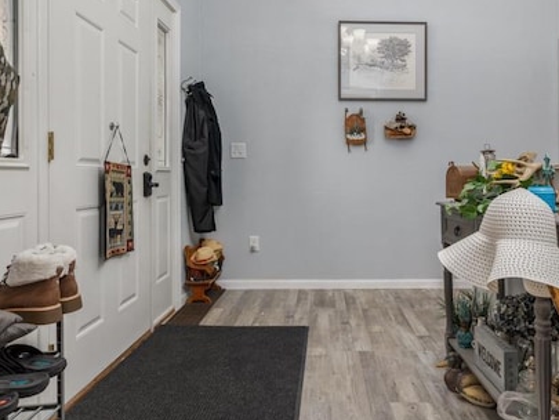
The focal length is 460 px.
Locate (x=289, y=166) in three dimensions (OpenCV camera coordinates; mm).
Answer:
(86, -357, 3746)

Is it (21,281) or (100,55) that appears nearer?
(21,281)

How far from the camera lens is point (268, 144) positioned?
3.75 meters

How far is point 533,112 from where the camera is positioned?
3526 mm

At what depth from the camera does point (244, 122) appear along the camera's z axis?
12.3ft

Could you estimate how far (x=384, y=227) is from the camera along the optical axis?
371cm

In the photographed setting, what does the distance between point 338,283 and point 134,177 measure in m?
1.88

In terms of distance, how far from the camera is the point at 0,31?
1.62 m

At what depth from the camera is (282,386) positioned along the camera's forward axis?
2.07 metres

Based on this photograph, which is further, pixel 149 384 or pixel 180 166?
pixel 180 166

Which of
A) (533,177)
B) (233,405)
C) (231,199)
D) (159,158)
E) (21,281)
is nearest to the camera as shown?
(21,281)

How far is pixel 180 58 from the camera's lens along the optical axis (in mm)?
3302

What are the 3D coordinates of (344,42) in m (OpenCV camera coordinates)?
(0.52, -1.35, 3.60)

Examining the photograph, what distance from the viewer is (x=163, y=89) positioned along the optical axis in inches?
126

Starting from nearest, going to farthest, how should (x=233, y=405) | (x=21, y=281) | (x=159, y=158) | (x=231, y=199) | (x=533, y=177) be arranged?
(x=21, y=281)
(x=533, y=177)
(x=233, y=405)
(x=159, y=158)
(x=231, y=199)

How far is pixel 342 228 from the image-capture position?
3.75 metres

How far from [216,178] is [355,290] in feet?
4.63

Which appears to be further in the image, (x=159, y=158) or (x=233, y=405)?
(x=159, y=158)

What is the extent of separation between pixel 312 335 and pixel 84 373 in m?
1.18

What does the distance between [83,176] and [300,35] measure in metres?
2.25

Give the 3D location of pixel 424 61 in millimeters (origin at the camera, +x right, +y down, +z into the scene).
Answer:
(1171, -1199, 3547)

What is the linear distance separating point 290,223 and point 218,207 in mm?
594

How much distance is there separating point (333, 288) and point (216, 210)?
114 cm
